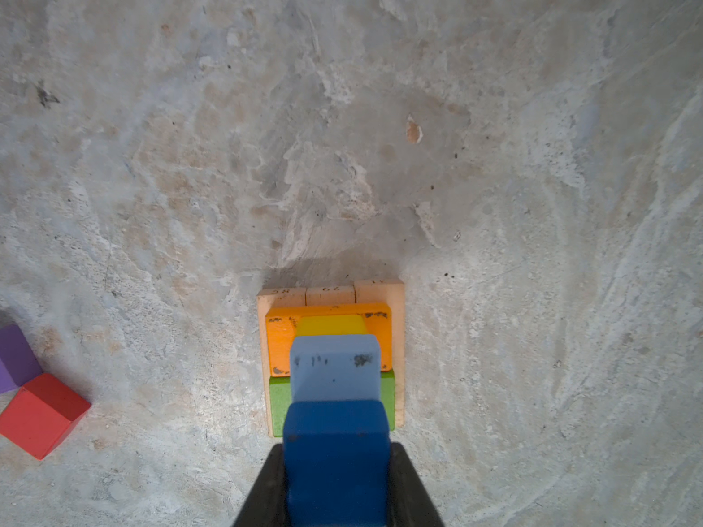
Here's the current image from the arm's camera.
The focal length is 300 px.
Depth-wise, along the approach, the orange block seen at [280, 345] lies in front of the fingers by 5.3 cm.
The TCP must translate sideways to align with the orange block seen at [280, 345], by 2.6 cm left.
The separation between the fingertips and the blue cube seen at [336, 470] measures 1.1 cm.
